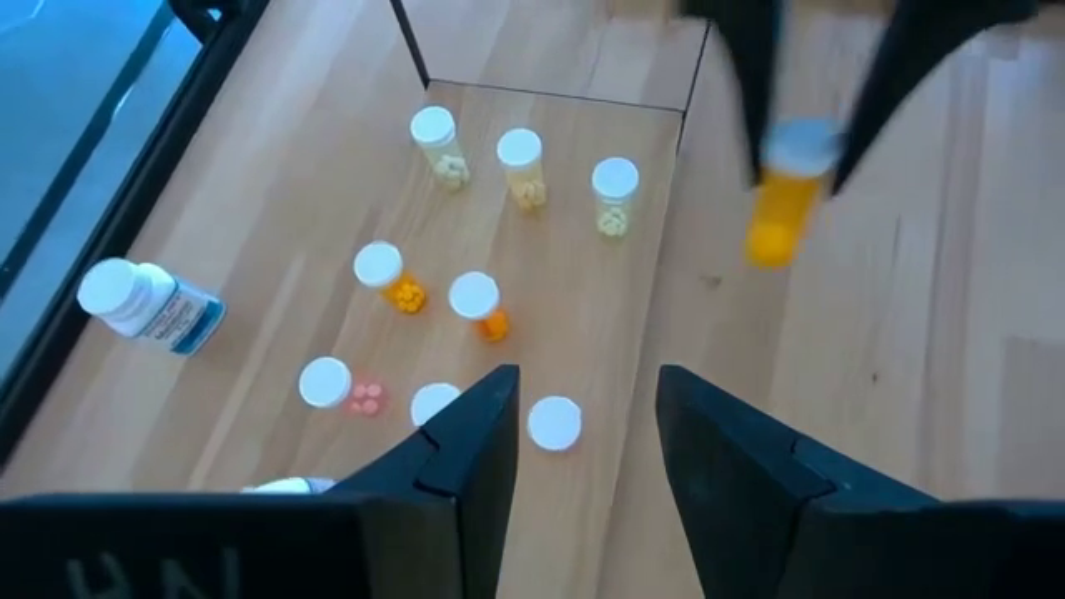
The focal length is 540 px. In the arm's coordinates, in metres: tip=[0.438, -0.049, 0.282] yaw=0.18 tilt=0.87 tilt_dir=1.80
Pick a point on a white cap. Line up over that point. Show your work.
White cap: pixel (553, 425)
Spot straight below the gripper: (580, 534)
Error right in the picture ≈ -0.013 m
Error up in the picture ≈ 0.043 m
Picture right, in the arm's axes = (cos(yaw), sin(yaw)) = (cos(0.18), sin(0.18)) = (0.984, 0.179)
Picture up, in the arm's axes = (-sin(yaw), cos(yaw)) = (-0.179, 0.984)
Move = error right × picture right + error up × picture up = -0.013 × (0.984, 0.179) + 0.043 × (-0.179, 0.984) = (-0.020, 0.040) m
Goal = tip + move = (0.438, -0.049) + (-0.020, 0.040) = (0.418, -0.009) m
Length of the move = √((-0.020)² + 0.040²) = 0.045 m
Lined up already (within 0.02 m)? 0.045 ≥ 0.02, so no
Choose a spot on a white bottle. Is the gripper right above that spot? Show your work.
White bottle: pixel (157, 310)
Spot straight below the gripper: (580, 534)
Error right in the picture ≈ -0.287 m
Error up in the picture ≈ 0.143 m
Picture right, in the arm's axes = (cos(yaw), sin(yaw)) = (cos(0.18), sin(0.18)) = (0.984, 0.179)
Picture up, in the arm's axes = (-sin(yaw), cos(yaw)) = (-0.179, 0.984)
Move = error right × picture right + error up × picture up = -0.287 × (0.984, 0.179) + 0.143 × (-0.179, 0.984) = (-0.308, 0.089) m
Goal = tip + move = (0.438, -0.049) + (-0.308, 0.089) = (0.130, 0.040) m
Length of the move = √((-0.308)² + 0.089²) = 0.321 m
Lined up (within 0.02 m)? 0.321 ≥ 0.02, so no
